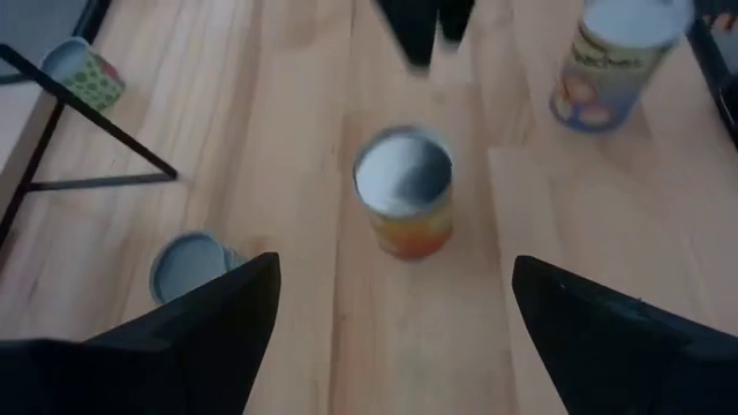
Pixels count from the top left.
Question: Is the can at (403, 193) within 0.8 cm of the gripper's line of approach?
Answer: No.

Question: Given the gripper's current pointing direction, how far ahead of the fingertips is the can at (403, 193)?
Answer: Counting only the direction the gripper points, the can at (403, 193) is ahead of the jaw tips by 13.3 cm.

